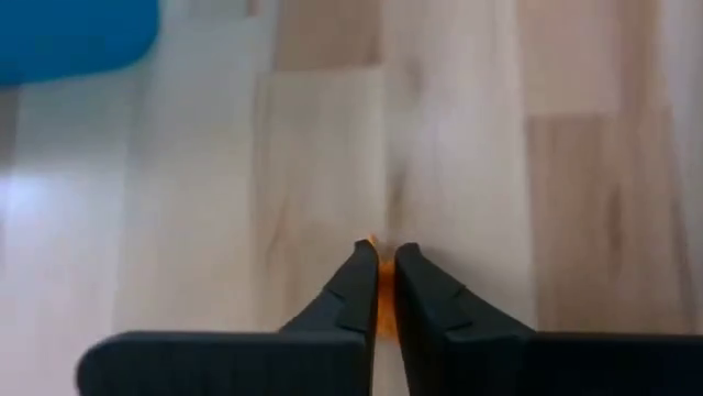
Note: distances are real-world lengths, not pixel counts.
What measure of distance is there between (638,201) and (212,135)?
0.14 m

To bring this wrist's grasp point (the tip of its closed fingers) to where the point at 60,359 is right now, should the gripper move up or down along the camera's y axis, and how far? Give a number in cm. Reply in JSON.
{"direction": "down", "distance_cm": 3.3}

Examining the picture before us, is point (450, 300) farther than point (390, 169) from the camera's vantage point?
No

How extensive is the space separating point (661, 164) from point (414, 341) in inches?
3.66

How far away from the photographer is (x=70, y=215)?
0.12m

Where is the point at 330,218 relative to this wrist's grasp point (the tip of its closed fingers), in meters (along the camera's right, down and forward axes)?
(-0.018, -0.013, 0.005)

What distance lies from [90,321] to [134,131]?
0.218 ft

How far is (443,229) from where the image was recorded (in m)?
0.11

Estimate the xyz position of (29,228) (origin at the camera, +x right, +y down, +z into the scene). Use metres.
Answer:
(-0.115, 0.010, 0.125)

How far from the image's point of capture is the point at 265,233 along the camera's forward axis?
0.12m

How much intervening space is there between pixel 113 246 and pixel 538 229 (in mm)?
140

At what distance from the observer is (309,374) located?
3.6 centimetres

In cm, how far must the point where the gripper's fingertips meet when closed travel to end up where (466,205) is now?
3.1

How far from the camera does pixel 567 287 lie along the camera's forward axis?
10.4cm

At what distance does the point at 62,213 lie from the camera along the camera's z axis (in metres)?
0.12

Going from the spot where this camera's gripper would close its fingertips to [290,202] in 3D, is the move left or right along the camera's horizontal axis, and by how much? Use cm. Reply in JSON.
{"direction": "left", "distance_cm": 3.1}

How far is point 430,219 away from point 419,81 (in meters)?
0.04

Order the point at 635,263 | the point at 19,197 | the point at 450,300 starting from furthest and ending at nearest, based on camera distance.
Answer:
the point at 19,197
the point at 635,263
the point at 450,300

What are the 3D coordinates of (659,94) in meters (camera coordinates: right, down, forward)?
(0.093, -0.032, 0.107)

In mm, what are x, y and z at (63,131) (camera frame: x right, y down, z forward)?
(-105, -25, 127)

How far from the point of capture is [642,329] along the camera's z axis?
0.10 meters

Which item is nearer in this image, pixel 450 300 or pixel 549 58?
pixel 450 300

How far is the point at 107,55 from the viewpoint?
0.397 feet

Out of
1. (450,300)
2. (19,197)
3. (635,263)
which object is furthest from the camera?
(19,197)

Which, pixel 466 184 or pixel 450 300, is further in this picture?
pixel 466 184

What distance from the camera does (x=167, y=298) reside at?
118 mm

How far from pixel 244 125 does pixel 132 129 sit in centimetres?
4.1
